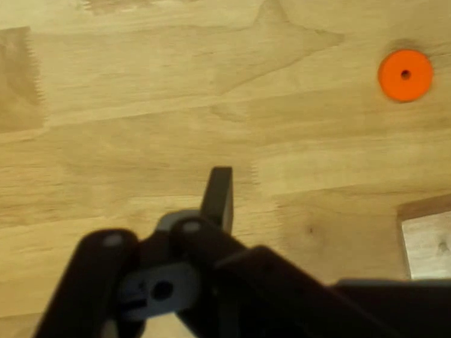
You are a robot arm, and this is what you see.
Question: Swinging the camera to the right, is the orange disc lost from view later or earlier than the middle of the current shot?
Answer: later

Question: Would a person facing the camera need to reach to their left to get the orange disc?
Answer: yes

